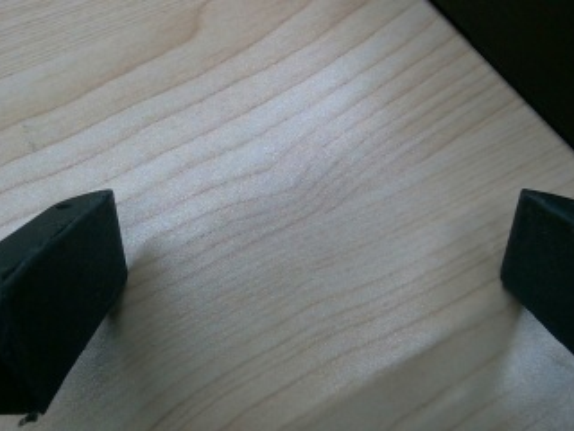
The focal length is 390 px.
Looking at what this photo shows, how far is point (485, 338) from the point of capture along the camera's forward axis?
90 millimetres

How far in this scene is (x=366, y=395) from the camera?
85mm

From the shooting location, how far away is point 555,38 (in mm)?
98

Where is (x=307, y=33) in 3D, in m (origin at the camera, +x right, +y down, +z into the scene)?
(0.007, -0.058, 0.125)

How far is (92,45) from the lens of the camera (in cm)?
12.2

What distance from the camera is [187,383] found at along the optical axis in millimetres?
86

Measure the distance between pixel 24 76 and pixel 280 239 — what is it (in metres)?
0.094

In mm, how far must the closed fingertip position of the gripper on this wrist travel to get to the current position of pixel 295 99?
37

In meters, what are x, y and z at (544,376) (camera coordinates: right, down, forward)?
(0.058, 0.036, 0.087)

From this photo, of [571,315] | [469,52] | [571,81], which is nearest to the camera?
[571,315]

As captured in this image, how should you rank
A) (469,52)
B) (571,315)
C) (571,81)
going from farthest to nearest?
(469,52) → (571,81) → (571,315)

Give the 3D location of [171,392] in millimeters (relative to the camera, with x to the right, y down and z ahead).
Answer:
(-25, 39, 85)

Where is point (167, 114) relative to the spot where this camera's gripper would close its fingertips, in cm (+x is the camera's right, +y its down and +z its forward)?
(-4.4, -3.1, 0.1)

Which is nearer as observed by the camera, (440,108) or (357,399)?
(357,399)

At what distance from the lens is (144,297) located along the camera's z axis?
0.304 feet

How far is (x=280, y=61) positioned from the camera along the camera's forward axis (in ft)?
0.393

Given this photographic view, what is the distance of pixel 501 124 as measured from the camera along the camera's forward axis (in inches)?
4.43

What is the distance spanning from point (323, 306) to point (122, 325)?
1.85 inches

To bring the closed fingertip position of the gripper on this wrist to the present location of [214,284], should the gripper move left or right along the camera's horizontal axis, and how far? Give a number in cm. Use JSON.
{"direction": "left", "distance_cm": 2.7}

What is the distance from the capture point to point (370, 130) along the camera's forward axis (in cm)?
11.1

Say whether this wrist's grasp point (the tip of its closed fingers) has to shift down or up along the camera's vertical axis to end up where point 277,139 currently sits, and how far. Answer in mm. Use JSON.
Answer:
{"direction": "up", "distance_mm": 23}

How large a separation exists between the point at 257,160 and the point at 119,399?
2.60 inches

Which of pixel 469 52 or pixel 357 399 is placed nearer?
pixel 357 399

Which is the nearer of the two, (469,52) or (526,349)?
(526,349)

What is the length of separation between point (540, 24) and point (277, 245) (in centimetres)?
8.8

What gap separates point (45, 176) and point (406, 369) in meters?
0.104

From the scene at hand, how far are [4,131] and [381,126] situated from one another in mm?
107
